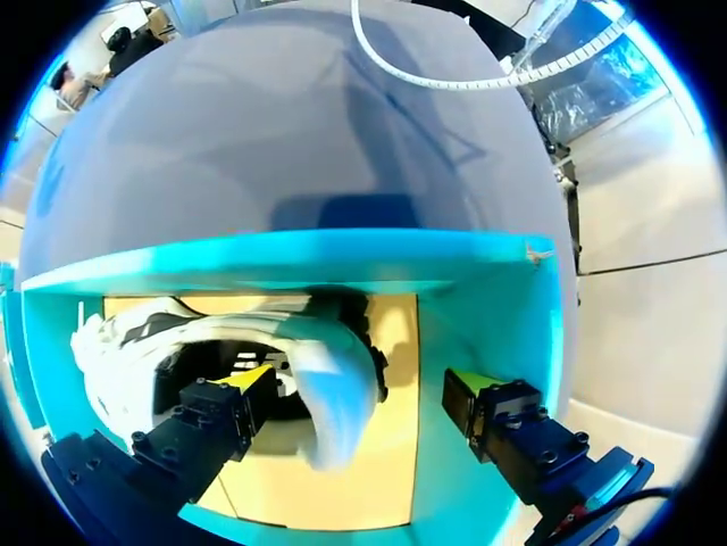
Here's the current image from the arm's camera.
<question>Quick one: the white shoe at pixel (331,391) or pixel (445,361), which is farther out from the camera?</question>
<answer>Pixel (445,361)</answer>
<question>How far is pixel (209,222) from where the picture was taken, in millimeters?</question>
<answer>187 millimeters</answer>
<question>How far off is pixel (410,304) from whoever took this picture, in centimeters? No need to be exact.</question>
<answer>19 centimeters</answer>
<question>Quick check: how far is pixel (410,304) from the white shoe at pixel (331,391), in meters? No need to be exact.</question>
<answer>0.13 meters</answer>
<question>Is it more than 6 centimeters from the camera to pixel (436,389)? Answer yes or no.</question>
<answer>Yes</answer>
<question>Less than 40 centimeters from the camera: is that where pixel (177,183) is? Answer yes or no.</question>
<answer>Yes</answer>
